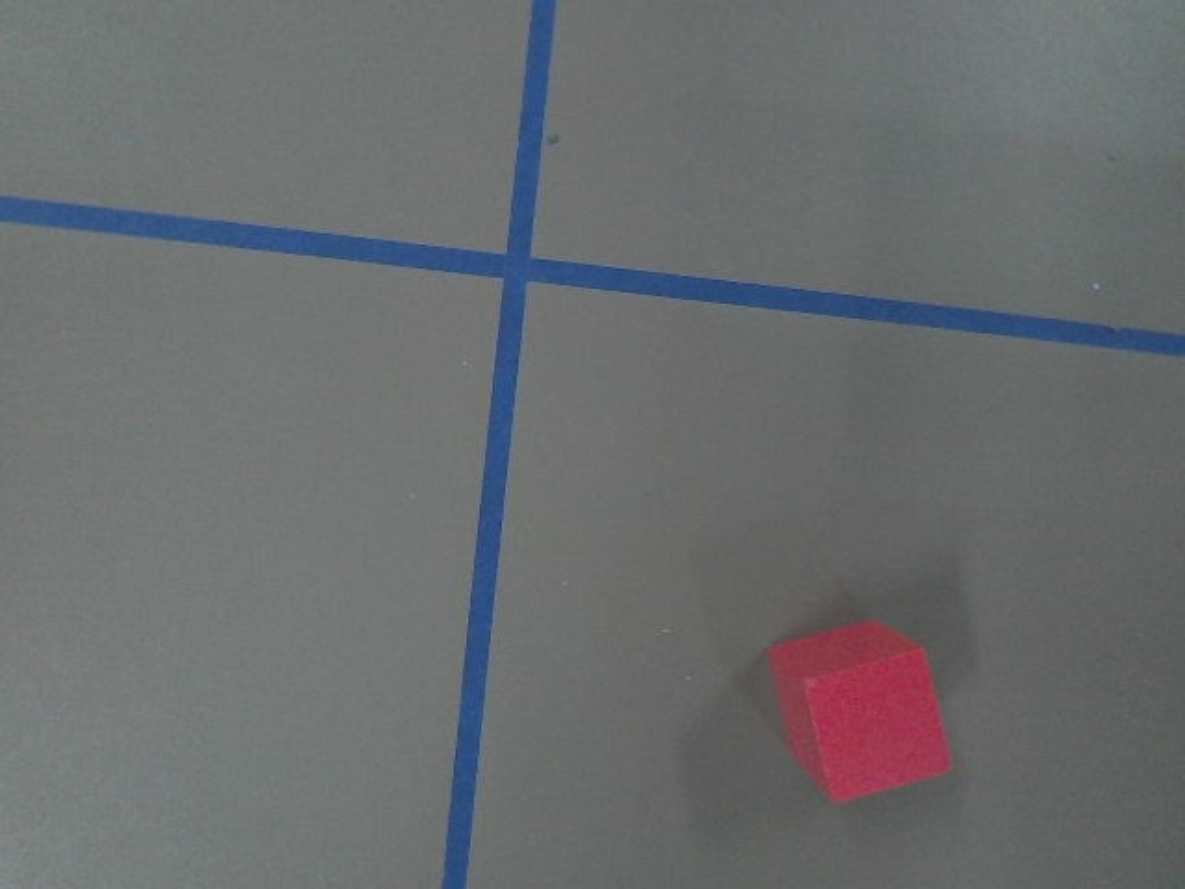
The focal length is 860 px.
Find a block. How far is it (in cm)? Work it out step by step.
Pixel: (858, 699)
Edges: (839, 627), (879, 789)
Size in pixels = sqrt((879 - 839)^2 + (789 - 627)^2) = 167 px
Actual size: about 6.6 cm
Distance = focal length * actual size / size in pixels = 860 * 6.6 / 167 = 34.0 cm
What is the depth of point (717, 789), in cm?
36.9
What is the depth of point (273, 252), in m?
0.351
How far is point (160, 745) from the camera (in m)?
0.348
